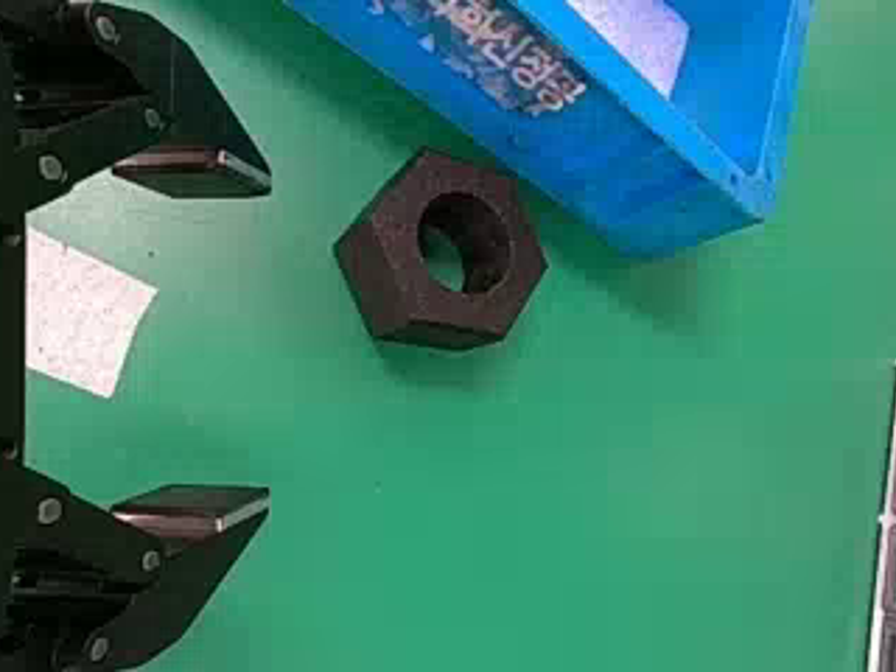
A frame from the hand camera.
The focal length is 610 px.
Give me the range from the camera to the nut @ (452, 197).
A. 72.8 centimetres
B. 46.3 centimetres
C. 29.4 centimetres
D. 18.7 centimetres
C
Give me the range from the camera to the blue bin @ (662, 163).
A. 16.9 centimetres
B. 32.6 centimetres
B
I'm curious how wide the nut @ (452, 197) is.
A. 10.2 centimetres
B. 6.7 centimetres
A
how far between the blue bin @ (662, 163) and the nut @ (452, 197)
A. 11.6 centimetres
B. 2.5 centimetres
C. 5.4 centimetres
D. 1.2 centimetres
A
